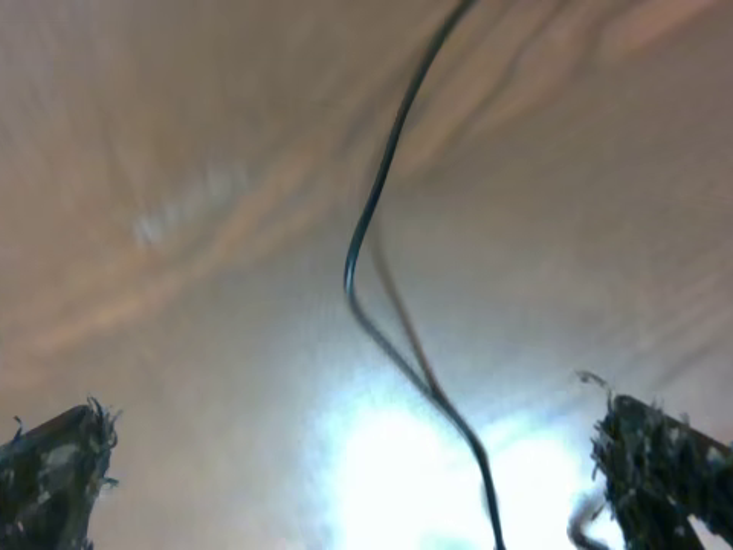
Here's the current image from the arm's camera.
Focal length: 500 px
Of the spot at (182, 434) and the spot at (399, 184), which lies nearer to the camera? spot at (399, 184)
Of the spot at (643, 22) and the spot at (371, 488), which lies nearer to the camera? spot at (643, 22)
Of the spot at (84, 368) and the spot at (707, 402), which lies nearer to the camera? spot at (707, 402)
